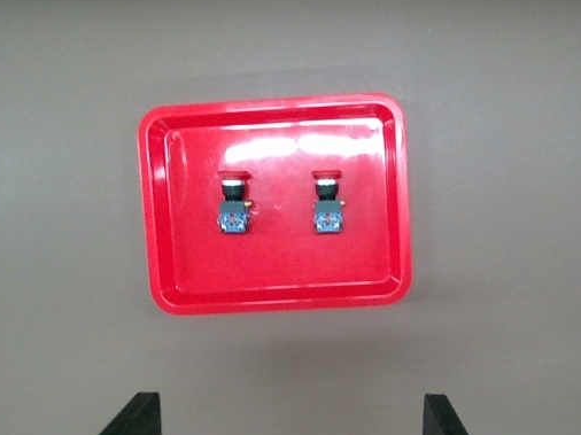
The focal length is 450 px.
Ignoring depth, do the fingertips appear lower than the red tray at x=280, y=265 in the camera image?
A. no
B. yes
B
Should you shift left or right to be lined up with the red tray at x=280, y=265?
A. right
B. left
B
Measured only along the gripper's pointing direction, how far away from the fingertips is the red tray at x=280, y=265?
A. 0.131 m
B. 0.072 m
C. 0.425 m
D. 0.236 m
C
